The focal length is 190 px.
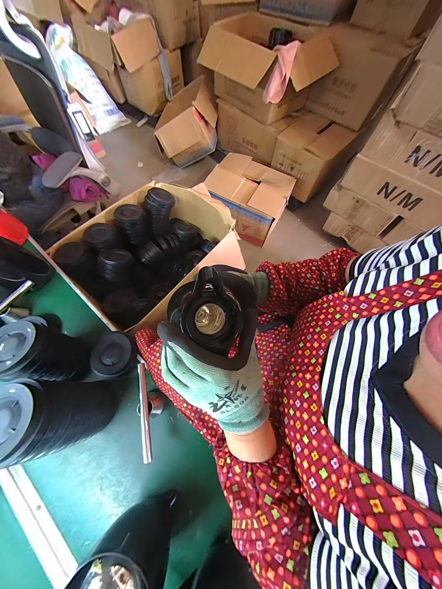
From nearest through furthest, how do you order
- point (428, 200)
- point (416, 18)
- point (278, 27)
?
point (428, 200) → point (416, 18) → point (278, 27)

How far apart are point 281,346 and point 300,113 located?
2.13m

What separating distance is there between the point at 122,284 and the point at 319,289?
2.419 ft

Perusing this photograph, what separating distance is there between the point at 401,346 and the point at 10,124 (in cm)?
207.3

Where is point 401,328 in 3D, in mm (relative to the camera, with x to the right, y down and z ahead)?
(193, 36, 200)

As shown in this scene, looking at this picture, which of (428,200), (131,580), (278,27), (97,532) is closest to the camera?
(131,580)

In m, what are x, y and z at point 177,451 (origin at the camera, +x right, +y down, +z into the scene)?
(-0.108, 0.390, 0.463)

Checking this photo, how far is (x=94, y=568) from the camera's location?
262 mm

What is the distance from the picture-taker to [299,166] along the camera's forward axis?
1486 millimetres

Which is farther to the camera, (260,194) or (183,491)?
(260,194)

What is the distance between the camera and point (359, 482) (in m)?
0.16

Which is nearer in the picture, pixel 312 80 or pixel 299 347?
pixel 299 347

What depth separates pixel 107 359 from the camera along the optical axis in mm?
513

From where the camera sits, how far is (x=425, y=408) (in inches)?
6.25

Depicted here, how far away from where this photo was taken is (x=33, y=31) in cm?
76.7

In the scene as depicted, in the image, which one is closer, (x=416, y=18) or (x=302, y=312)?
(x=302, y=312)

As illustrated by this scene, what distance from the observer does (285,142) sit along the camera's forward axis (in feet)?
4.87

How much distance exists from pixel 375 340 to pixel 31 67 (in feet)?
5.26

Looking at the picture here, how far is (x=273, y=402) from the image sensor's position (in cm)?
27.3

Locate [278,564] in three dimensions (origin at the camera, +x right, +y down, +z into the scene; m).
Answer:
(0.060, 0.283, 0.196)

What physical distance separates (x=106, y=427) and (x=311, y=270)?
615mm

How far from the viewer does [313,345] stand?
0.26m

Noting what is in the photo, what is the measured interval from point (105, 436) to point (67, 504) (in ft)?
0.43
